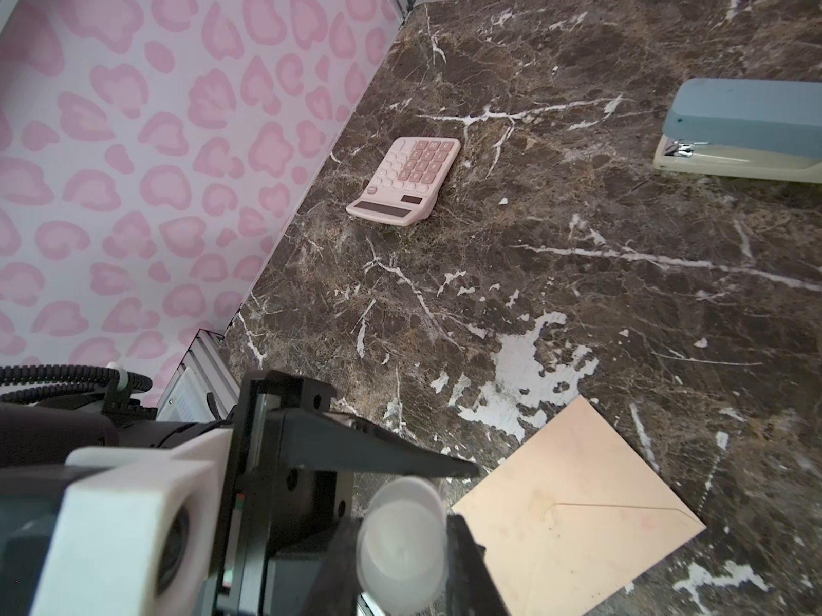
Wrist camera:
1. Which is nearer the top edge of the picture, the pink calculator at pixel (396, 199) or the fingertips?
the pink calculator at pixel (396, 199)
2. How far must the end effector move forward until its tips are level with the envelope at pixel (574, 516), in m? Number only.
0.119
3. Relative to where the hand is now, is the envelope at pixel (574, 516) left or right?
right
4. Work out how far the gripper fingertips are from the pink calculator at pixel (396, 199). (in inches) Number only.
16.5
